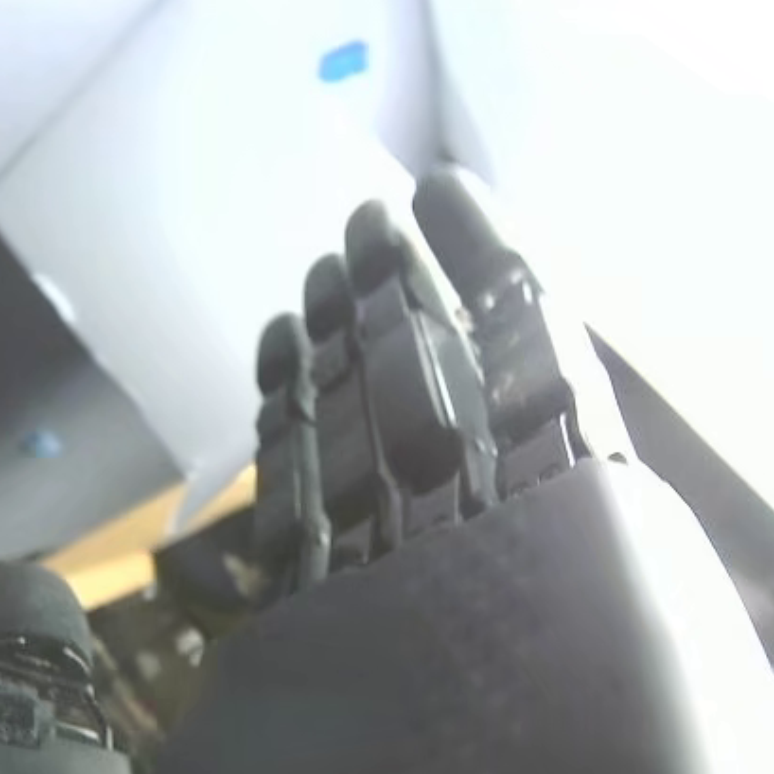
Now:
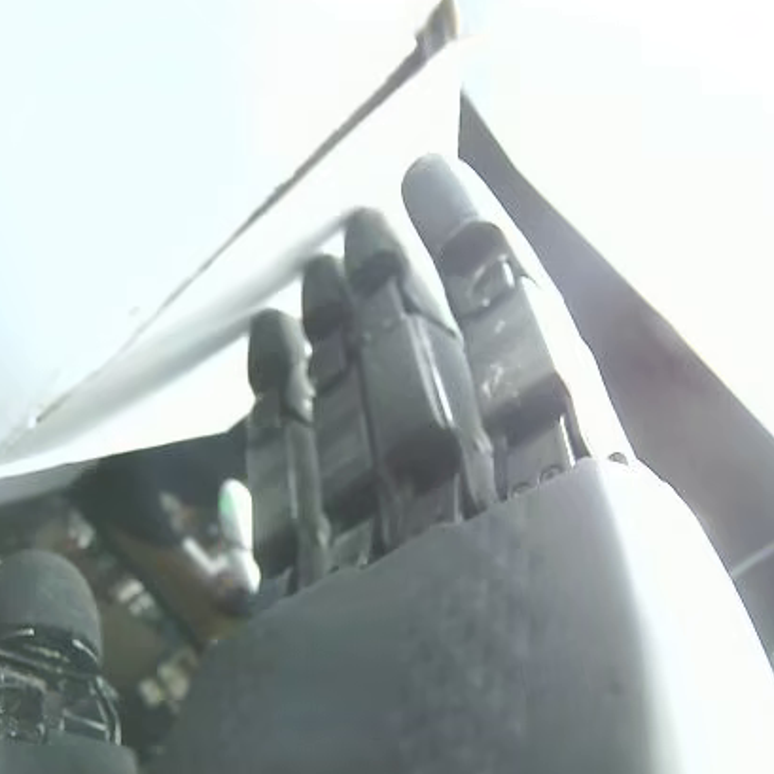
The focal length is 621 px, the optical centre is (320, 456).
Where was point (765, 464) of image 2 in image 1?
[755, 514]
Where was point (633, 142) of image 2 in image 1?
[620, 260]
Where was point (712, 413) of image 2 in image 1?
[708, 471]
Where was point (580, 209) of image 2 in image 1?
[587, 306]
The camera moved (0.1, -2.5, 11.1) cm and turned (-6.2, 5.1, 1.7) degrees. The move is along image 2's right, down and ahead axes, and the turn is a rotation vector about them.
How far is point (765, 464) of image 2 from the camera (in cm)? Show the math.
Match in image 1: (755, 514)
Lens distortion: small
With the camera's turn undone = (755, 514) rotated by (6.2, -5.1, -1.7) degrees = (677, 434)
Shift in x = 677 - 765 = -88 px
Pixels from centre = 677 - 320 = 357 px
Depth = (focal length * move right - pixels from centre * move ahead) / shift = (621 * 0.1 - 357 * 11.1) / (-88) = (62.1 - 3962.7) / (-88) = -3900.6 / (-88) = 44.3 cm
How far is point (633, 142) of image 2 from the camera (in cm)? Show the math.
Match in image 1: (620, 260)
Lens distortion: small
With the camera's turn undone = (620, 260) rotated by (6.2, -5.1, -1.7) degrees = (558, 184)
Shift in x = 558 - 633 = -75 px
Pixels from centre = 558 - 320 = 238 px
Depth = (focal length * move right - pixels from centre * move ahead) / shift = (621 * 0.1 - 238 * 11.1) / (-75) = (62.1 - 2641.8) / (-75) = -2579.7 / (-75) = 34.4 cm
